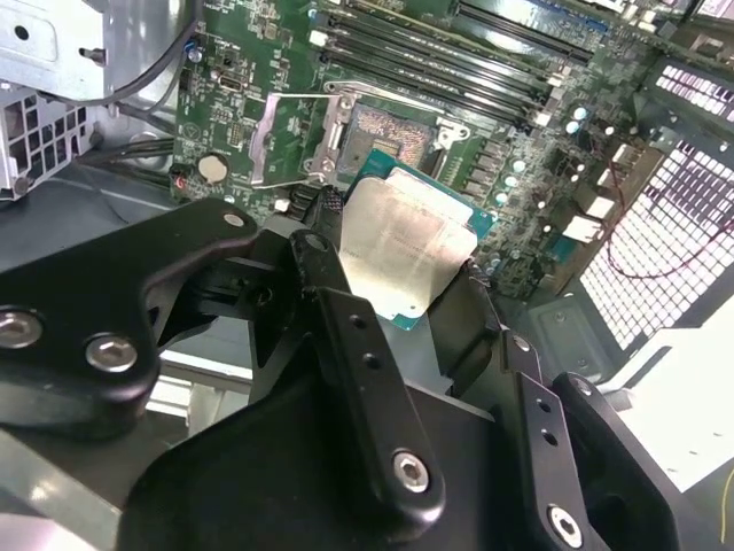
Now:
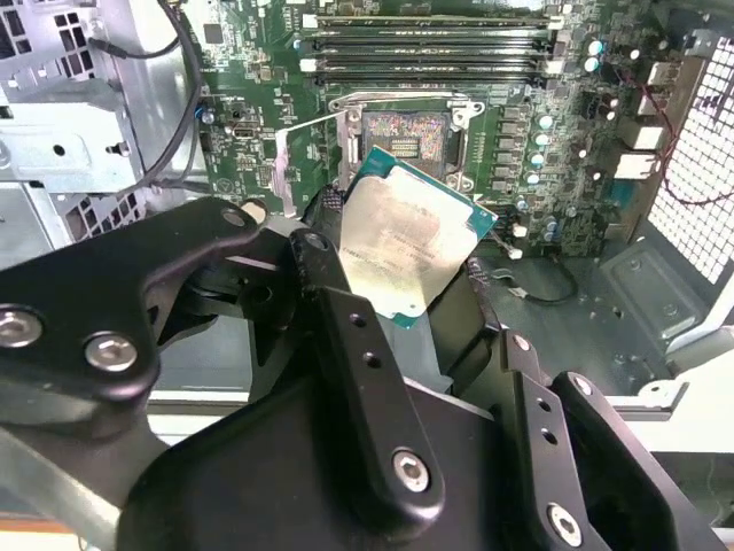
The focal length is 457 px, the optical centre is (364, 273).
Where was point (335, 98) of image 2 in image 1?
[333, 79]
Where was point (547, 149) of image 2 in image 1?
[512, 191]
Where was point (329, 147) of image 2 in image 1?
[312, 126]
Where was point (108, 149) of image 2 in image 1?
[82, 51]
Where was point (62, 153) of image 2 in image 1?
[25, 37]
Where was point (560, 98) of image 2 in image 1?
[536, 148]
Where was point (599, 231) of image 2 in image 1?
[534, 278]
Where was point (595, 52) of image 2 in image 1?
[579, 117]
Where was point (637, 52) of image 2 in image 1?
[611, 129]
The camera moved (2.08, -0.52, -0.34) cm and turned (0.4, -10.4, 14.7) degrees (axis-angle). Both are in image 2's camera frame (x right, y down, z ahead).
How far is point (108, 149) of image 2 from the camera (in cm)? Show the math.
Same point in image 1: (82, 51)
Lens distortion: small
Corrected for the turn = (82, 51) rotated by (-0.4, 10.4, -14.7) degrees = (145, 137)
Parallax in x = 145 − 108 = 37 px
Pixels from centre = 145 − 364 = -219 px
Depth = (focal length × move right − pixels from centre × move ahead) / parallax = (457 × 2.08 − (-219) × (-0.34)) / 37 = (950.56 − 74.46) / 37 = 876.1 / 37 = 23.7 cm
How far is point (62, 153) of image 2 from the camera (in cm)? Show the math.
Same point in image 1: (25, 37)
Lens distortion: small
Corrected for the turn = (25, 37) rotated by (-0.4, 10.4, -14.7) degrees = (99, 140)
Parallax in x = 99 − 62 = 37 px
Pixels from centre = 99 − 364 = -265 px
Depth = (focal length × move right − pixels from centre × move ahead) / parallax = (457 × 2.08 − (-265) × (-0.34)) / 37 = (950.56 − 90.1) / 37 = 860.46 / 37 = 23.3 cm
